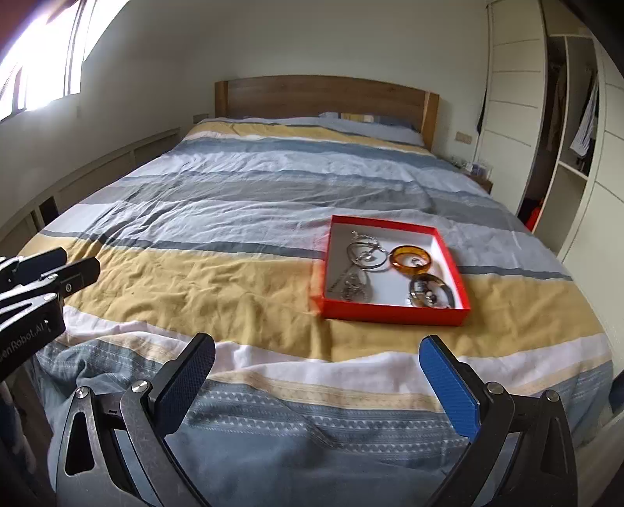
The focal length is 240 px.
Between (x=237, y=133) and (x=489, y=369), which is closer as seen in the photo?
(x=489, y=369)

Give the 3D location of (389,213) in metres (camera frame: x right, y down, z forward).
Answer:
(0.160, -0.117, 0.510)

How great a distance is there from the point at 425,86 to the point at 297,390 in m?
2.20

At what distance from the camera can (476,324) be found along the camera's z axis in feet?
0.95

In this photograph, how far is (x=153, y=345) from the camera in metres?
0.21

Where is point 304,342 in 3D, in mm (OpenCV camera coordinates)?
(-14, 87, 263)

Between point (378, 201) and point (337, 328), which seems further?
point (378, 201)

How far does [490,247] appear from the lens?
443mm

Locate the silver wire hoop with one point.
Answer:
[365, 256]

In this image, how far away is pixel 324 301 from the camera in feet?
0.93

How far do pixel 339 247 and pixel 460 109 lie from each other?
6.827 feet

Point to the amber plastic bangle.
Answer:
(410, 259)

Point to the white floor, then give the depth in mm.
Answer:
[389,289], 348 mm

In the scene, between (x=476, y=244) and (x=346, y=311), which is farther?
(x=476, y=244)

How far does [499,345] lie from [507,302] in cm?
10.5

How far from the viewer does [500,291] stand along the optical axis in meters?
0.34

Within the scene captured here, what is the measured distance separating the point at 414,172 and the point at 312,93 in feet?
4.14

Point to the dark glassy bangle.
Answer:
(431, 293)

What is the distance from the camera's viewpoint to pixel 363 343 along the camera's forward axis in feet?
0.89

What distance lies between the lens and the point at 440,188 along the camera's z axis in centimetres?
72.9

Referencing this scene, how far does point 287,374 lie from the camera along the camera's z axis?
224 millimetres
